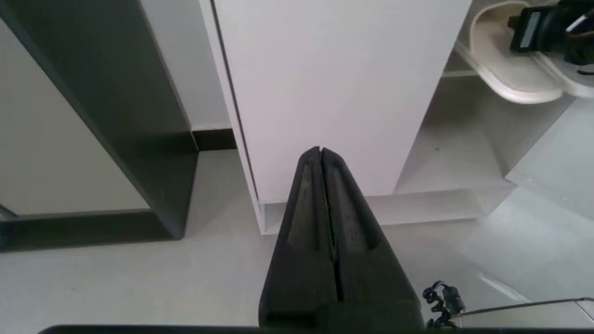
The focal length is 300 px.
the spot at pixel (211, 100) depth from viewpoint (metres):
0.750
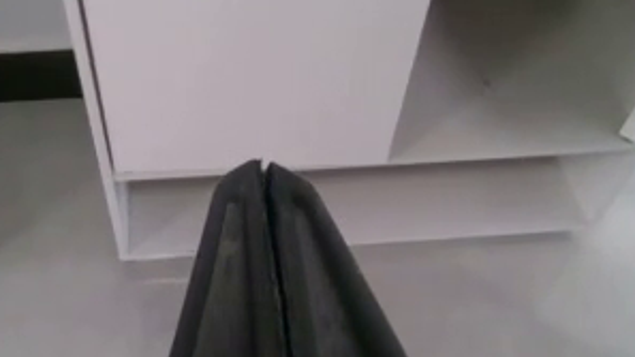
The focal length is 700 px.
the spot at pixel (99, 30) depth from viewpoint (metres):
0.532
